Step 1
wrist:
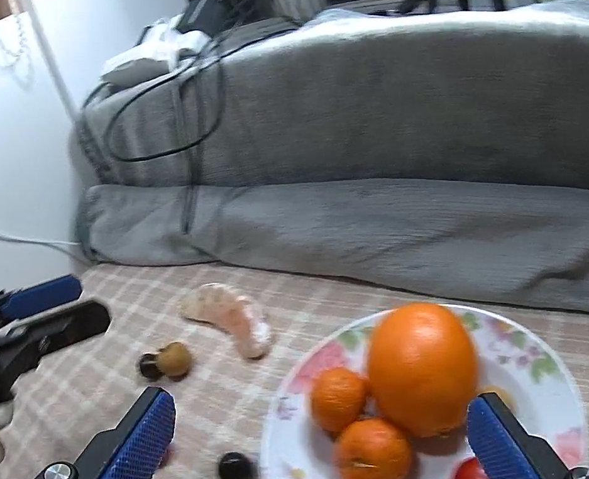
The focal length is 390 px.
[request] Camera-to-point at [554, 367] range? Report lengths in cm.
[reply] From where the picture was taken, the point at [554, 367] is about 17.6 centimetres away.
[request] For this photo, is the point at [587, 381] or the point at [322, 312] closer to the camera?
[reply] Of the point at [587, 381] and the point at [322, 312], the one in front from the camera's view is the point at [587, 381].
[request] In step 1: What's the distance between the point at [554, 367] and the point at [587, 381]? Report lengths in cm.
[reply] Between the point at [554, 367] and the point at [587, 381], the distance is 4.9 centimetres.
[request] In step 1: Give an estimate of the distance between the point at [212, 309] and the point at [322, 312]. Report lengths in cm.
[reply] From the point at [212, 309] to the point at [322, 312] it is 9.9 centimetres.
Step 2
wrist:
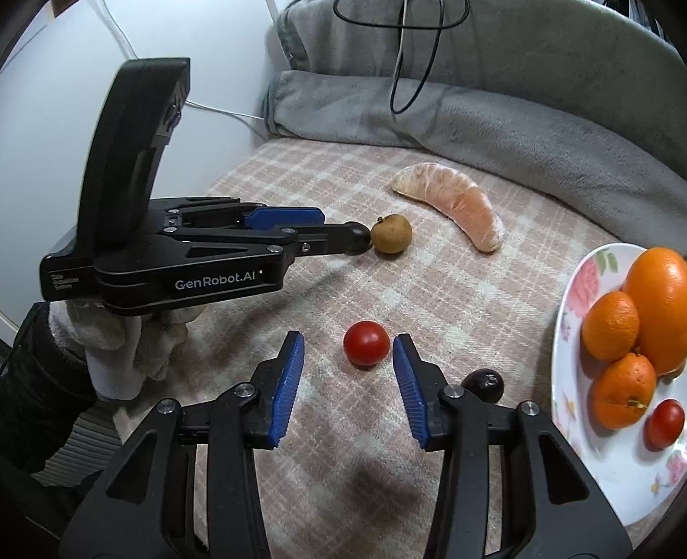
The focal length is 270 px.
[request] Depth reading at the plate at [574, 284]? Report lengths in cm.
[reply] The camera is separated from the plate at [574, 284] by 10.6 centimetres.
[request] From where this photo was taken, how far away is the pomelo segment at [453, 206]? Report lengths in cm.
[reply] The camera's distance to the pomelo segment at [453, 206] comes out to 18.9 centimetres.
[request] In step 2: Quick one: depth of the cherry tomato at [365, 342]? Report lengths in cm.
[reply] The camera is separated from the cherry tomato at [365, 342] by 13.8 centimetres.
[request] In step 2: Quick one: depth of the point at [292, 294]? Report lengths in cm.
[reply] The depth of the point at [292, 294] is 19.1 centimetres.
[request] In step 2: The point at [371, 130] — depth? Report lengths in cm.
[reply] The depth of the point at [371, 130] is 27.3 centimetres.
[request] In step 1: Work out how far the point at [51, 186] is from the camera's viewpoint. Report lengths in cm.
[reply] Measured from the camera, the point at [51, 186] is 47.9 centimetres away.
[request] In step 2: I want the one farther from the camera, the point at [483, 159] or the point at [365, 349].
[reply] Of the point at [483, 159] and the point at [365, 349], the more remote from the camera is the point at [483, 159].
